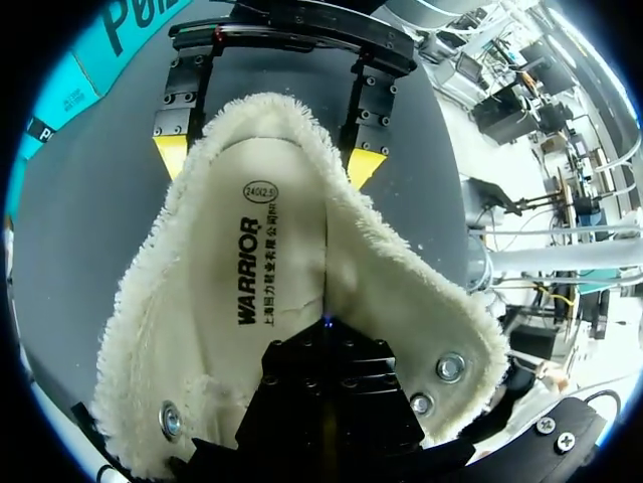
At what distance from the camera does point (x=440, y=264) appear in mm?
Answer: roughly 154mm
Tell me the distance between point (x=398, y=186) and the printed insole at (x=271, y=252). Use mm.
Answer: roughly 105mm
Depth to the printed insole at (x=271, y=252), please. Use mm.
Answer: roughly 97mm
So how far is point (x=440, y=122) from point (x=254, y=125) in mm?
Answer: roughly 193mm
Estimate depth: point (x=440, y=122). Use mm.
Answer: roughly 174mm
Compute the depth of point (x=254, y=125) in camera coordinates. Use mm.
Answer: roughly 87mm
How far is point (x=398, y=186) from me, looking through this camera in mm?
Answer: roughly 148mm
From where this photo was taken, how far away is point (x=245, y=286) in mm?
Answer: roughly 92mm
